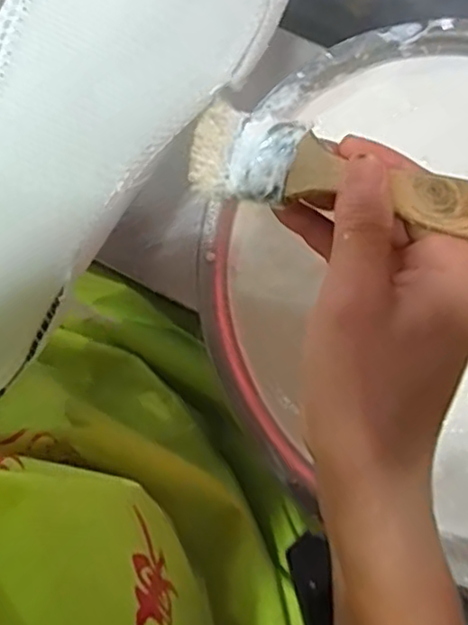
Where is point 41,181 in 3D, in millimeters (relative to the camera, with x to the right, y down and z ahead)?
(-82, -57, 265)

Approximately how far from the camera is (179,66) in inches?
10.01

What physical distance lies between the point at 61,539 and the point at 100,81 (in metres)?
0.166

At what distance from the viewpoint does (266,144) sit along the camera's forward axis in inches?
10.40

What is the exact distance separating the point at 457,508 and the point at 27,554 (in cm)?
28.4

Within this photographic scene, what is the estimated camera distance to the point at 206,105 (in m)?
0.271

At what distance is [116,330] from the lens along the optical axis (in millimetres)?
490

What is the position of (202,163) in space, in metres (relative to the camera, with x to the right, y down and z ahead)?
(-0.014, -0.067, 0.271)

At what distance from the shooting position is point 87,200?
0.903ft

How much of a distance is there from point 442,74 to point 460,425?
9.07 inches

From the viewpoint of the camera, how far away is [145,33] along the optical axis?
243mm

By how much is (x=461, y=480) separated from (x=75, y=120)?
31.8 cm

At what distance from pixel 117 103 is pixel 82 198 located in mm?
45

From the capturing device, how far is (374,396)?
0.741ft

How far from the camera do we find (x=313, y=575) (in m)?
0.315

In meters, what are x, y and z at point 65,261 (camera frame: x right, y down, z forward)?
(-0.075, -0.025, 0.286)

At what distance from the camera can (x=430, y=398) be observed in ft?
0.754

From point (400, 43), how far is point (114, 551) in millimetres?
343
